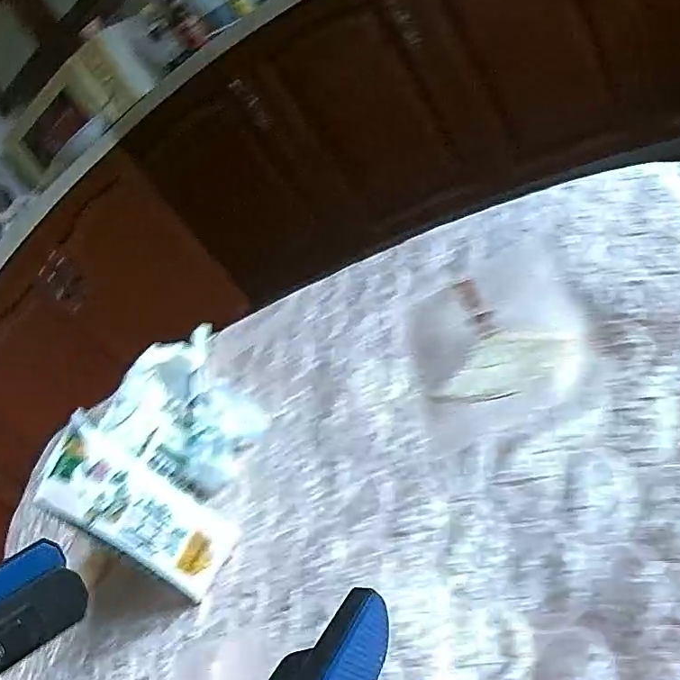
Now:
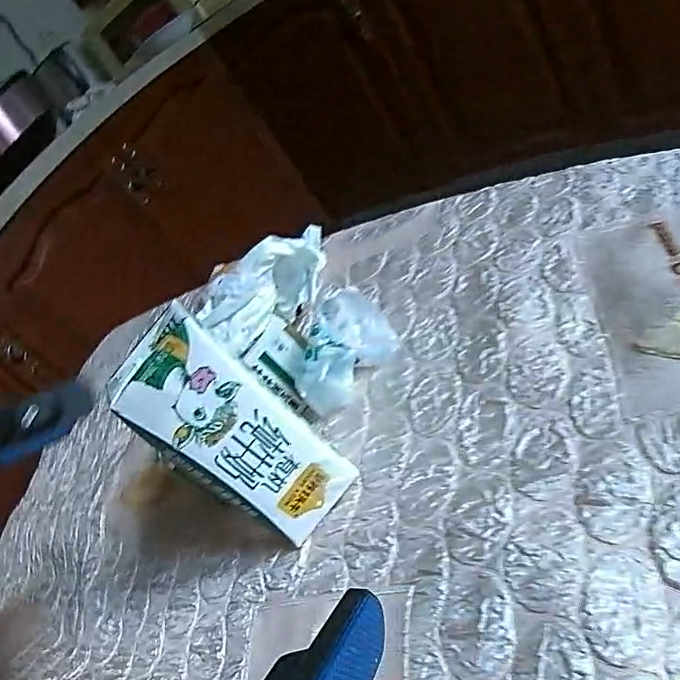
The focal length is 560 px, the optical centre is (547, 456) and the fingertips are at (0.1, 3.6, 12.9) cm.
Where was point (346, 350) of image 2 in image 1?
[224, 434]
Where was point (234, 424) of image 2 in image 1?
[129, 504]
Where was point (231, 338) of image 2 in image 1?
[130, 435]
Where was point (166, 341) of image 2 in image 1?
[71, 444]
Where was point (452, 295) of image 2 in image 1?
[307, 374]
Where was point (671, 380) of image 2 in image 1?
[466, 420]
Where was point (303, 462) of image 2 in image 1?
[189, 530]
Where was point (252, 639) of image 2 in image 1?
out of view
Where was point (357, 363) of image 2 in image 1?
[236, 443]
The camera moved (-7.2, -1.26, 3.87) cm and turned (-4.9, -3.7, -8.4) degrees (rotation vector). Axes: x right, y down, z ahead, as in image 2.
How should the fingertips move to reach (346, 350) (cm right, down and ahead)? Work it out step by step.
Match in image 1: (224, 434)
Lens distortion: too large to triangulate
Depth by eye ≈ 27.9 cm
Right of the camera ≈ -10.7 cm
Down from the camera ≈ -5.6 cm
From the fingertips = (right, down, depth) - fingertips = (-10.7, -5.6, 27.9) - (0.1, 3.6, 12.9) = (-10.8, -9.2, 15.0) cm
Between the fingers? no
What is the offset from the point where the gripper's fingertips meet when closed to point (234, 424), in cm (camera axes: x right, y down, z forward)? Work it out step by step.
Match in image 1: (129, 504)
Lens distortion: too large to triangulate
Depth by eye ≈ 20.2 cm
Right of the camera ≈ -12.7 cm
Down from the camera ≈ -1.3 cm
From the fingertips = (right, down, depth) - fingertips = (-12.7, -1.3, 20.2) - (0.1, 3.6, 12.9) = (-12.8, -4.9, 7.3) cm
Between the fingers? no
